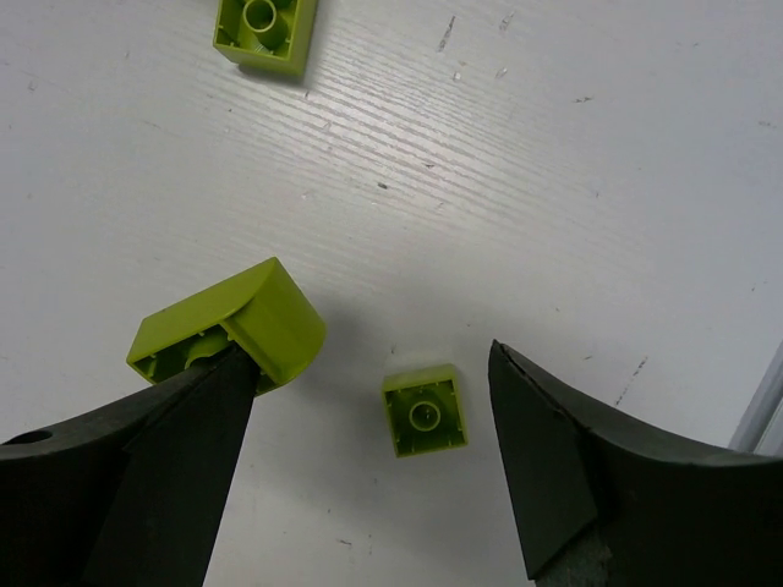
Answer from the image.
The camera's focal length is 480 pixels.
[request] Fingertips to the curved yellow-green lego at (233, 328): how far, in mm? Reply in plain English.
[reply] The gap between the jaw tips and the curved yellow-green lego at (233, 328) is about 43 millimetres.
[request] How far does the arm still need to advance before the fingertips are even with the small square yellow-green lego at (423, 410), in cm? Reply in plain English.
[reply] Ignoring sideways offset, the small square yellow-green lego at (423, 410) is ahead of the fingertips along the gripper's pointing direction by 1.3 centimetres.
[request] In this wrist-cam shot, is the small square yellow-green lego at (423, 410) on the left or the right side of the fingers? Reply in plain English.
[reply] To grasp the small square yellow-green lego at (423, 410), the jaws have to slide right.
